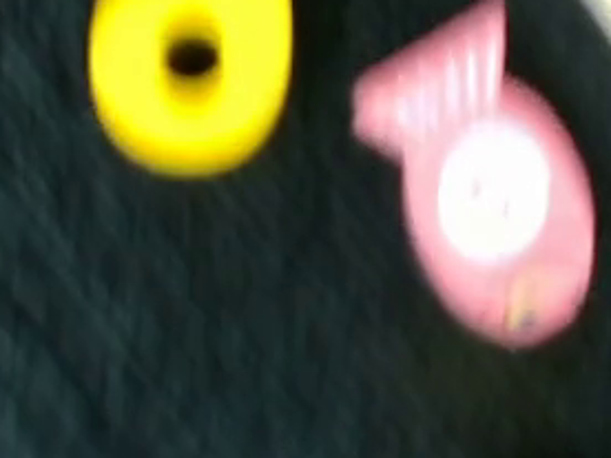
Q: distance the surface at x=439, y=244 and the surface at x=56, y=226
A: 57 mm
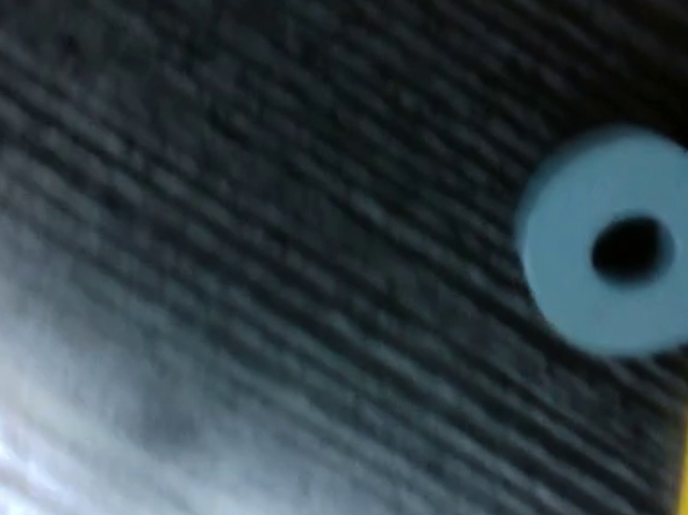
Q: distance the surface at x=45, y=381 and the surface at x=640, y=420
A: 88 mm
